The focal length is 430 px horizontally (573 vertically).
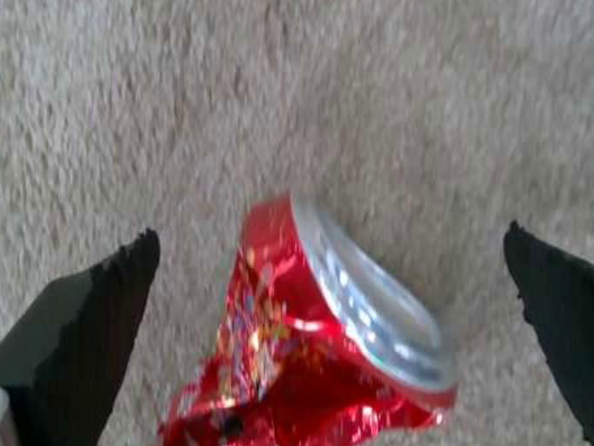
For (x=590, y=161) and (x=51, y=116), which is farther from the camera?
(x=51, y=116)

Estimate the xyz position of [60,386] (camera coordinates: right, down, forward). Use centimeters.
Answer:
(-4.3, 2.2, 7.6)

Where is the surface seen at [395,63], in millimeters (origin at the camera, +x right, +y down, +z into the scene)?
(30, -37, 133)

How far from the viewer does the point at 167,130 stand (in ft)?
0.520

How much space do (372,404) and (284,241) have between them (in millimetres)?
42

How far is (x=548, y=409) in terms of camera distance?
121mm

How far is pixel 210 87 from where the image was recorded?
0.501ft

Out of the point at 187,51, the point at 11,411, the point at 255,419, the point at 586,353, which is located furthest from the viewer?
the point at 187,51

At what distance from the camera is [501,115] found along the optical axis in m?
0.124

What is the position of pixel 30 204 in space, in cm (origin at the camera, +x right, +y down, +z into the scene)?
(-11.3, -0.6, 18.0)

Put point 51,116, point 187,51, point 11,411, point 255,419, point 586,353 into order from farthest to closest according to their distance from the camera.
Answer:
point 51,116 → point 187,51 → point 255,419 → point 586,353 → point 11,411

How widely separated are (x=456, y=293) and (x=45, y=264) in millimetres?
161

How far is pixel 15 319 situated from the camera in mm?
182

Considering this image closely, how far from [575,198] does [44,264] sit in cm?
19.4

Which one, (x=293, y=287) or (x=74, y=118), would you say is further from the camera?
(x=74, y=118)

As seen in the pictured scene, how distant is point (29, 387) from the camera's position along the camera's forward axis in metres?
0.068

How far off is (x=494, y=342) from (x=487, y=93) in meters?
0.055

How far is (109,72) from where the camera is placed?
0.547 feet

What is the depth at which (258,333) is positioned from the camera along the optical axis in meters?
0.114

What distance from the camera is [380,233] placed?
0.445 feet

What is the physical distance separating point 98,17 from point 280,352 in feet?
0.416

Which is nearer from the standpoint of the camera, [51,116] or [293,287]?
[293,287]

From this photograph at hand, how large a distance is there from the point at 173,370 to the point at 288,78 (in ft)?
0.297
